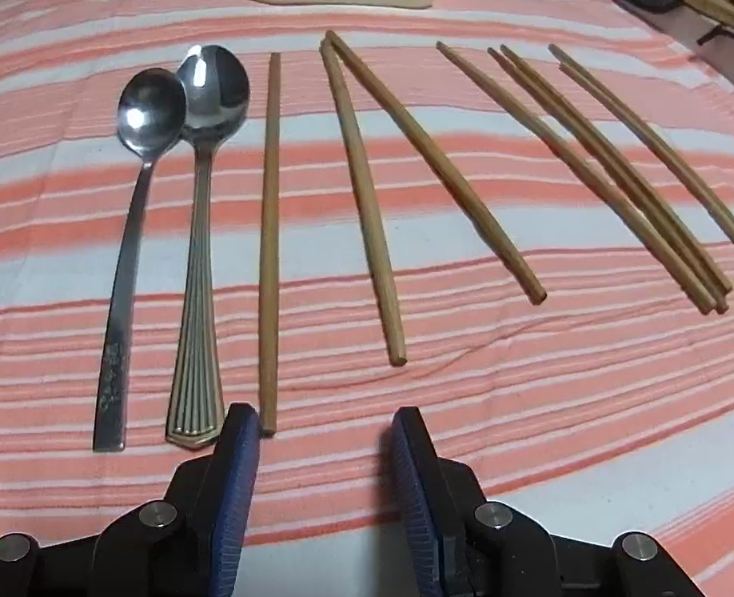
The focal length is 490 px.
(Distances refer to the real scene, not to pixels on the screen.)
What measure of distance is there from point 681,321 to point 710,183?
0.142 metres

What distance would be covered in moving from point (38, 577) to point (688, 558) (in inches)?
6.05

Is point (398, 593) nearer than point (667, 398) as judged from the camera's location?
Yes

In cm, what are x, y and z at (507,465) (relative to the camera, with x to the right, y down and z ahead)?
(3.8, 4.4, 12.3)

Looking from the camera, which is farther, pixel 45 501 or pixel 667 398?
pixel 667 398

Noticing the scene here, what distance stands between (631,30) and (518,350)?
1.512 feet

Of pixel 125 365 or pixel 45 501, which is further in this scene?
pixel 125 365

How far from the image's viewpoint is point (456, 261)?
171mm

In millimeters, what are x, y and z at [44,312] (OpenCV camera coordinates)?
(-105, 5, 136)

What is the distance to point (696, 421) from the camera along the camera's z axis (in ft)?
0.446

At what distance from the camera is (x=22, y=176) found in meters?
0.180

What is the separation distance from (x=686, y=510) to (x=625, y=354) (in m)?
0.058

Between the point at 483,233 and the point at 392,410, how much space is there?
0.084 m

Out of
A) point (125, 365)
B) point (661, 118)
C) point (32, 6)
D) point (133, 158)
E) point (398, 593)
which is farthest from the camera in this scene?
point (32, 6)

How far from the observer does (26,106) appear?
0.221 m

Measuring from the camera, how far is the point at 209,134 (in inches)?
8.02

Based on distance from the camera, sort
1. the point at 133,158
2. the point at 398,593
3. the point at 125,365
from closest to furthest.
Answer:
the point at 398,593 < the point at 125,365 < the point at 133,158

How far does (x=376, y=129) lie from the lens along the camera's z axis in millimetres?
223

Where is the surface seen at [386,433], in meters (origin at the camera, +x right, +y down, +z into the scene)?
(0.005, 0.035, 0.126)

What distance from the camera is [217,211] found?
175 mm

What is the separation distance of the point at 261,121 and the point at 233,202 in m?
0.062

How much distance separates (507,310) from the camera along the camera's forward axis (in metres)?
0.159

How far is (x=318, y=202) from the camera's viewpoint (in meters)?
0.184
